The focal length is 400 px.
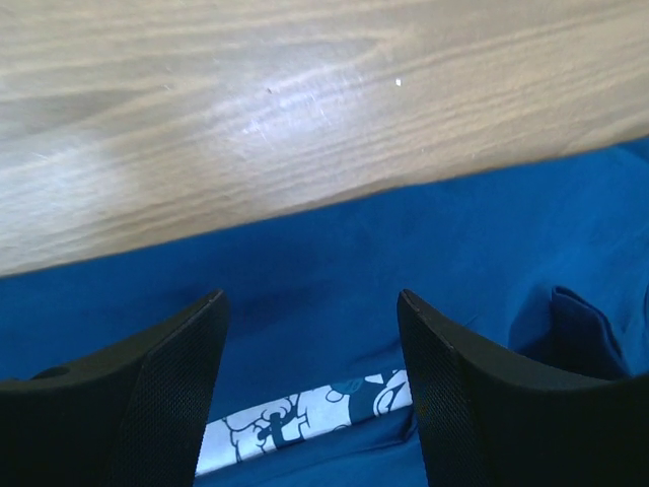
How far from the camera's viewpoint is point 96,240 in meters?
0.152

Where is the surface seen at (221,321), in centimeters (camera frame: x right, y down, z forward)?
(-3.7, 2.5, 13.9)

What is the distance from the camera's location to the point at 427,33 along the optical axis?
18.6cm

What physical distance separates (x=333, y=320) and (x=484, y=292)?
84mm

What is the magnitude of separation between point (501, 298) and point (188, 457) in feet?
0.575

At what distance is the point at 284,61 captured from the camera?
16.5 centimetres

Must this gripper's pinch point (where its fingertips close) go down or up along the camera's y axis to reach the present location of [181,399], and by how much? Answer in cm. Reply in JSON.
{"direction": "down", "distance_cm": 2.0}

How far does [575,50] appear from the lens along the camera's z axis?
22.2cm

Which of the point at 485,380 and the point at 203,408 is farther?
the point at 203,408

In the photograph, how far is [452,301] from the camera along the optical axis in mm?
207

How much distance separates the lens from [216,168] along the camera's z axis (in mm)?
163

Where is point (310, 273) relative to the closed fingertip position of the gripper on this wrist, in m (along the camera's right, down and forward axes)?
(-0.001, -0.007, 0.033)

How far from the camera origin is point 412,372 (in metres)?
0.124

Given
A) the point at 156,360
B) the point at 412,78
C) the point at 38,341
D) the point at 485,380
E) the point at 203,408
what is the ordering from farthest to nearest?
the point at 412,78, the point at 38,341, the point at 203,408, the point at 156,360, the point at 485,380

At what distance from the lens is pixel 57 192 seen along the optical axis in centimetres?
14.4

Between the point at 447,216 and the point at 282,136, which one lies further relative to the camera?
the point at 447,216

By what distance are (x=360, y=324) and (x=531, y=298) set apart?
115 mm

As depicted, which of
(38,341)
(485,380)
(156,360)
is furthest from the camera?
(38,341)

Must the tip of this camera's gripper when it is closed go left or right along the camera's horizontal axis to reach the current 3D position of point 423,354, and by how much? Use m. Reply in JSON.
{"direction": "right", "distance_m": 0.033}

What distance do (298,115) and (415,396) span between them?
12.1 centimetres

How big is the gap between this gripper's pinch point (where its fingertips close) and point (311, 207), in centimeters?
5.0

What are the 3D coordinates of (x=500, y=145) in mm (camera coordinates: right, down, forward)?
(95, -56, 215)

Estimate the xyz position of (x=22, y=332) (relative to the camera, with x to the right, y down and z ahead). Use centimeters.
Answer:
(-11.4, 3.1, 14.7)

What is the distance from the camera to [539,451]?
0.178 feet

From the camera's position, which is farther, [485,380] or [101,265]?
[101,265]

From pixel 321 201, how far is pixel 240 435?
118 millimetres

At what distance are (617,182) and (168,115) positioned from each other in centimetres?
25.8
